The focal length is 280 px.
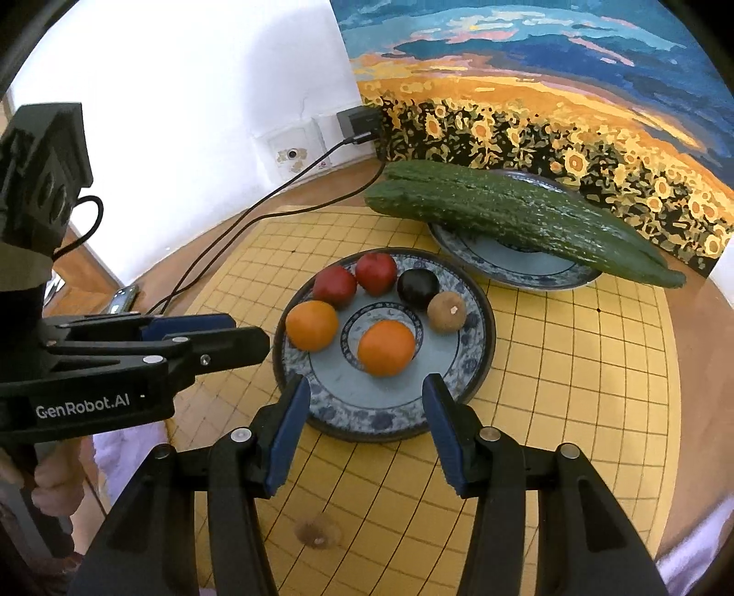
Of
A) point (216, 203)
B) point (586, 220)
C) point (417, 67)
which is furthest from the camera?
point (216, 203)

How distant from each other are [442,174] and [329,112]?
0.225 m

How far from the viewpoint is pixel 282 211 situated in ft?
1.114

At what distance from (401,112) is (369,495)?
0.387 meters

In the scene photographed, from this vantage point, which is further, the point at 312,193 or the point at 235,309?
the point at 312,193

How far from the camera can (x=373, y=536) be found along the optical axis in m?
0.116

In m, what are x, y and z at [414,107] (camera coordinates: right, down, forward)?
(0.056, -0.242, 0.276)

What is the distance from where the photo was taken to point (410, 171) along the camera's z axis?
22.6 centimetres

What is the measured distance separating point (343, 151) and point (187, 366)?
37.7 centimetres

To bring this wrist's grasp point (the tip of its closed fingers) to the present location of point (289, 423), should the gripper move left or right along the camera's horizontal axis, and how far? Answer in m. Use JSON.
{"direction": "left", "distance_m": 0.027}

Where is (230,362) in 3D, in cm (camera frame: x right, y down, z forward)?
(-6.1, 2.5, 11.4)

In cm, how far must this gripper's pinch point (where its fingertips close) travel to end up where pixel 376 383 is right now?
4.2

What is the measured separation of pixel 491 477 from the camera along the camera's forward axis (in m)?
0.057

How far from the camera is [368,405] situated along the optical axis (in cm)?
16.2

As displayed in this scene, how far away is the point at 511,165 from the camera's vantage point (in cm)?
26.0

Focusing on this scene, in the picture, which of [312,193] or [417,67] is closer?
[417,67]

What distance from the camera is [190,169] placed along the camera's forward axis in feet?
1.006

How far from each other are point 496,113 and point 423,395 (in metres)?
0.287

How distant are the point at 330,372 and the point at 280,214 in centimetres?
20.9

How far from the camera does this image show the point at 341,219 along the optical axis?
293 millimetres

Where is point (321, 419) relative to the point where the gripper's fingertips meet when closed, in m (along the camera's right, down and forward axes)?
(-0.028, 0.029, 0.025)

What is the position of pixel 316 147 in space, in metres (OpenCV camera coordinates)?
(-0.073, -0.227, 0.350)

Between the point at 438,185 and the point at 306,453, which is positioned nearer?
the point at 306,453

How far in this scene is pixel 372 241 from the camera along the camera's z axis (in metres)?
0.259

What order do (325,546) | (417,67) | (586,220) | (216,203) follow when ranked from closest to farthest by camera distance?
(325,546), (586,220), (417,67), (216,203)

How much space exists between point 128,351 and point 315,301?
0.413 ft

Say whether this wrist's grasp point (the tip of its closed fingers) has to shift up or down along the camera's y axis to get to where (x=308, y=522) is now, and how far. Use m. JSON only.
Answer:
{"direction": "down", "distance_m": 0.072}
